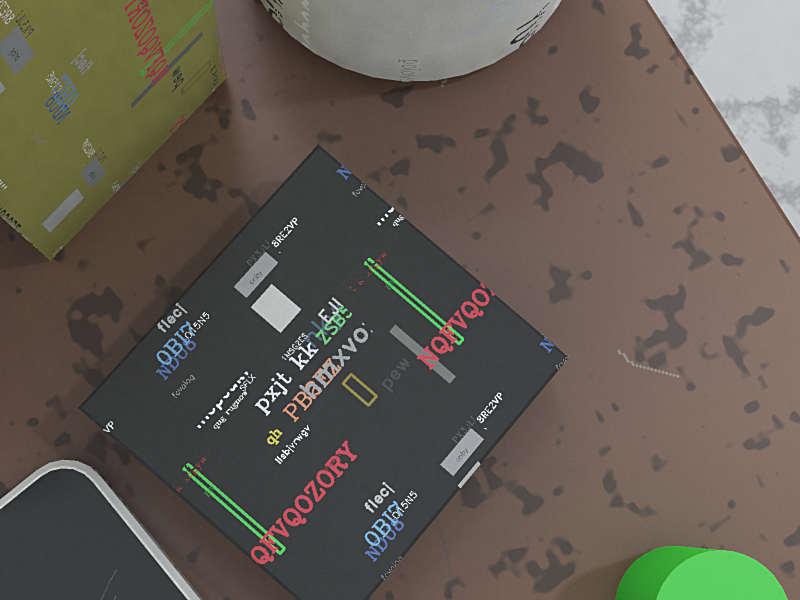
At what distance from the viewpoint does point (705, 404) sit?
313 mm

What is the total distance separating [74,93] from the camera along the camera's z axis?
243 millimetres

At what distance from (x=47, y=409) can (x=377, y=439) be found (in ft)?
0.27

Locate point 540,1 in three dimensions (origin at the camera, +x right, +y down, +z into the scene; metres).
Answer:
(0.032, -0.068, 0.289)

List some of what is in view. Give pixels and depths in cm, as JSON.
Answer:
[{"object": "box", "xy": [325, 385], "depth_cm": 27.9}]

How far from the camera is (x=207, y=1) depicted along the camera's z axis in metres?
0.27

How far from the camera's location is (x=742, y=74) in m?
1.06

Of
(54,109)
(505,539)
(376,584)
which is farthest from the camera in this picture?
(505,539)

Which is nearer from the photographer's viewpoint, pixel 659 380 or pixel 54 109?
pixel 54 109

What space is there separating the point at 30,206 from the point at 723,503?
6.97 inches

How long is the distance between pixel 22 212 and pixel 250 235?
1.94 inches

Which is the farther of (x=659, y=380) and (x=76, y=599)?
(x=659, y=380)

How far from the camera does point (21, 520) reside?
11.36 inches

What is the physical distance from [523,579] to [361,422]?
6.0 centimetres

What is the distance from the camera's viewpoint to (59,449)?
11.80 inches

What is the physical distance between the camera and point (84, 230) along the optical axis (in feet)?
1.01

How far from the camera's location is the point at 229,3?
0.32m

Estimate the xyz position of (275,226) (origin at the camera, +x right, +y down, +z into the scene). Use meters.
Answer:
(-0.028, -0.017, 0.284)
